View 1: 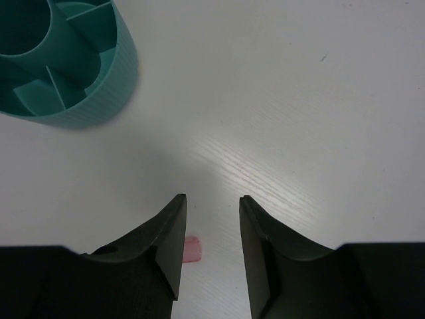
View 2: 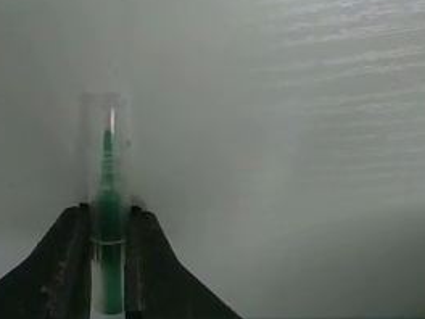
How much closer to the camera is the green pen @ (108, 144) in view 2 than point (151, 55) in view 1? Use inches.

7.0 inches

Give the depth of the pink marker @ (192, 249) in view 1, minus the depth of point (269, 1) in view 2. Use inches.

7.1 inches

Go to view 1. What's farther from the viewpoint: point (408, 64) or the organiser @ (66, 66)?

point (408, 64)

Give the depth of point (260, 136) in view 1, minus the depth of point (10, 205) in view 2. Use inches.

6.9 inches

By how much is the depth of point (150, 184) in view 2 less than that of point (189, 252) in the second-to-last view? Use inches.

6.4 inches

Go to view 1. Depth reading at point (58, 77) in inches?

about 9.1 inches

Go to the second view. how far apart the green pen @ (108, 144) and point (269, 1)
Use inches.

about 1.8 inches

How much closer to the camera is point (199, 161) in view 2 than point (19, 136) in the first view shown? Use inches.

6.6 inches

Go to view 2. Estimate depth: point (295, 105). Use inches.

about 5.5 inches

